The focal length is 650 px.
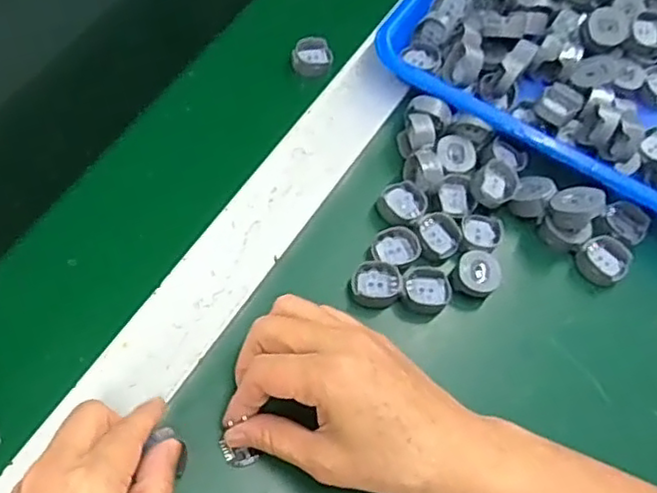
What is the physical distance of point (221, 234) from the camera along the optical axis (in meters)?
0.411

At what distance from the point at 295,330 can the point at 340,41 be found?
282 mm

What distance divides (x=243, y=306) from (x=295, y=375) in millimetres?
90

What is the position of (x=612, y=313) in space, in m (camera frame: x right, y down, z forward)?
(0.167, 0.044, 0.440)

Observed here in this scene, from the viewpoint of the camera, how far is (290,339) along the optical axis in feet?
1.096

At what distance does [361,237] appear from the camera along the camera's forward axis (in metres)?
0.436

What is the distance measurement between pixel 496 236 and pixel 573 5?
190 mm

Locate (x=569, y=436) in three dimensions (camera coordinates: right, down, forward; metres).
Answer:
(0.132, 0.110, 0.394)

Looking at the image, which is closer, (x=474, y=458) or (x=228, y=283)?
(x=474, y=458)

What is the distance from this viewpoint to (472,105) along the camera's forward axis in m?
0.472

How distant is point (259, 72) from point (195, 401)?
0.269m

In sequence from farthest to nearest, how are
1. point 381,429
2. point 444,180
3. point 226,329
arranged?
point 444,180, point 226,329, point 381,429

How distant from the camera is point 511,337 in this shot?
41.4cm

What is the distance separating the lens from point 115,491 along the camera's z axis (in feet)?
0.861

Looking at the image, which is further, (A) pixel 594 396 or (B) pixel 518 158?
(B) pixel 518 158

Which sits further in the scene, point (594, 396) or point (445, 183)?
point (445, 183)

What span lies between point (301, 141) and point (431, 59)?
11.1cm

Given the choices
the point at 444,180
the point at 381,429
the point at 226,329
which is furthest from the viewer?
the point at 444,180

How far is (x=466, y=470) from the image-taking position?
1.012 feet

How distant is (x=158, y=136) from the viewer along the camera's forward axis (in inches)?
17.83

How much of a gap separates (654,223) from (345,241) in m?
0.195

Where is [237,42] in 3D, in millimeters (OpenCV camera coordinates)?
(-73, -153, 513)

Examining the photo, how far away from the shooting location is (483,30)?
0.499 meters
